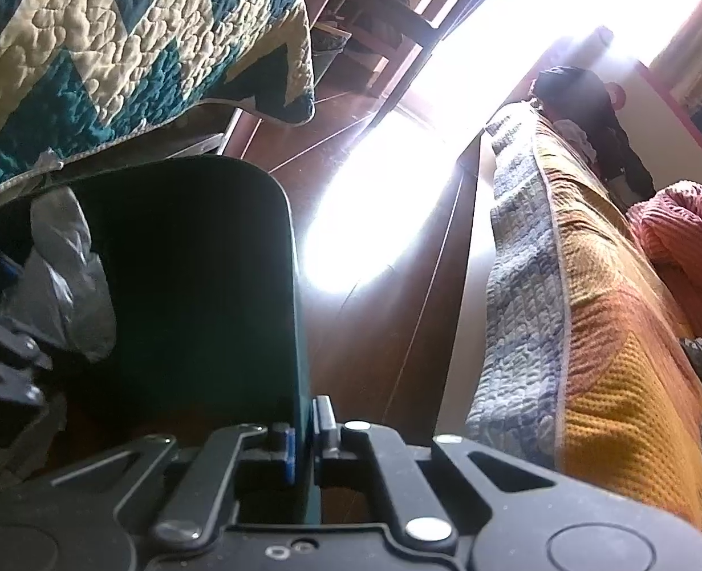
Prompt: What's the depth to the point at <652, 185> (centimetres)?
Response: 120.0 centimeters

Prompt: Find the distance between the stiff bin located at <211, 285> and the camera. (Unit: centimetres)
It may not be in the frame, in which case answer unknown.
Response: 21.5 centimeters

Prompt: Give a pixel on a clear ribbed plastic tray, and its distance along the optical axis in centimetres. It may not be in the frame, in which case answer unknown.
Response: unknown

